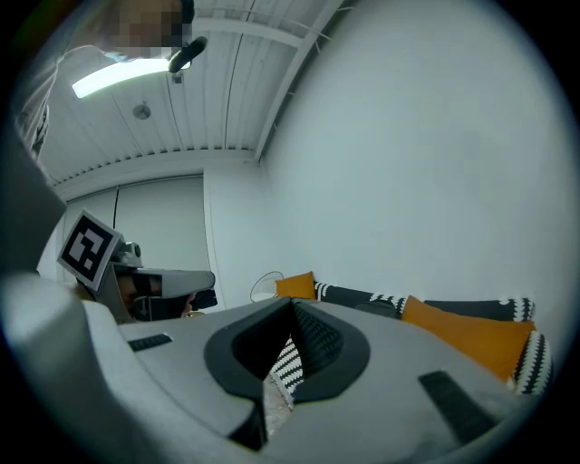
Q: Estimate the camera's range to the point at (277, 203). Report lengths in cm. Roughly is fine.
A: 192
Q: Which is farther from the spot the photo was taken from, the point at (275, 159) or the point at (386, 253)?
A: point at (275, 159)
Q: What's the distance to the point at (391, 235) from the camera position in cm? Roughly is fine.
A: 64
Q: What margin of depth does the point at (239, 203) have over the point at (384, 205) in cm? Roughly is fine.
A: 143
Q: what is distance of the point at (376, 240) to the camera
Report lengths in cm. Roughly is fine.
A: 73
Q: What is the true 3D distance from the point at (275, 159) to the point at (239, 203) in cm? Roughly is fine.
A: 89
